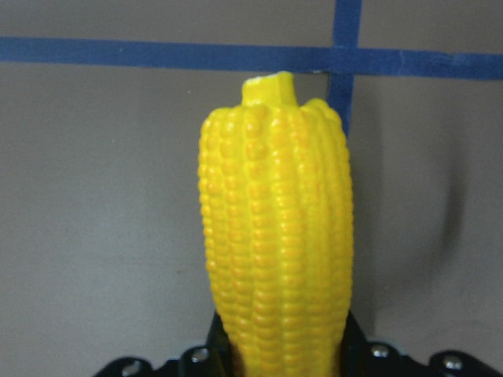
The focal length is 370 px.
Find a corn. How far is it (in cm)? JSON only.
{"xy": [277, 198], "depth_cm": 10.8}
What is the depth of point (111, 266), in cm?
16.4
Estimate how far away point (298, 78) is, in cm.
14.5
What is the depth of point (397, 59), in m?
0.141
